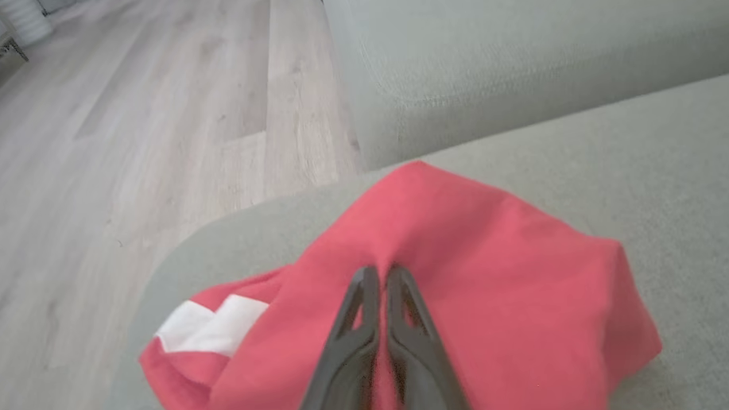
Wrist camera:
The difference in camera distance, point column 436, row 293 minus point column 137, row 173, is -40.6in.
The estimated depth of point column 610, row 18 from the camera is 18.2in.
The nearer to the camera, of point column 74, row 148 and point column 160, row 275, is point column 160, row 275.
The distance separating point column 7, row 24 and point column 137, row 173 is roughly 75.6in.
